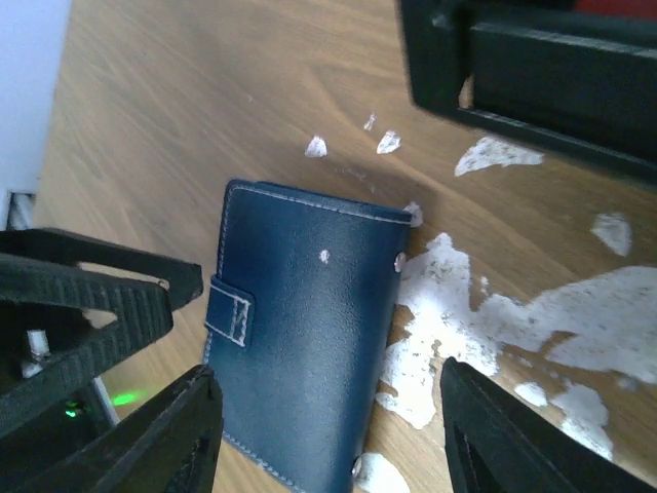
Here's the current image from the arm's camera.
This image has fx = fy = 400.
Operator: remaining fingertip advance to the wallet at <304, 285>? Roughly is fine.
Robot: Roughly 5cm.
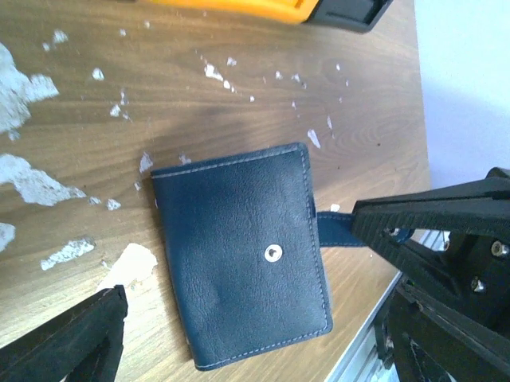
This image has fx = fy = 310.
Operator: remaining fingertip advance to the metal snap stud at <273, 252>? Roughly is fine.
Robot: Roughly 6cm.
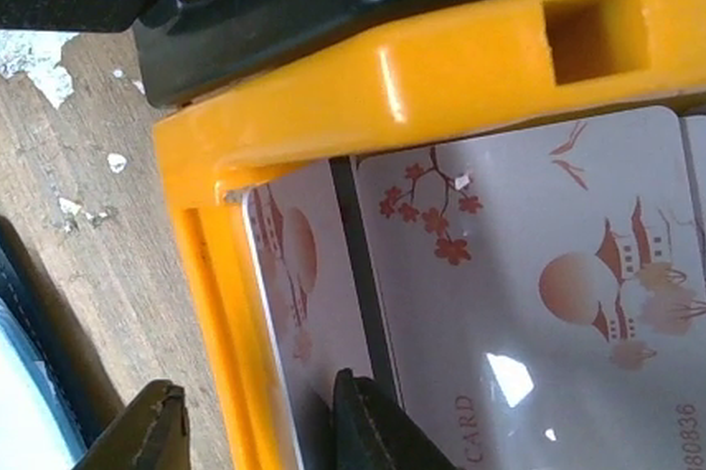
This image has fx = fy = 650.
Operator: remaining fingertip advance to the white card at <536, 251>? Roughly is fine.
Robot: Roughly 2cm.
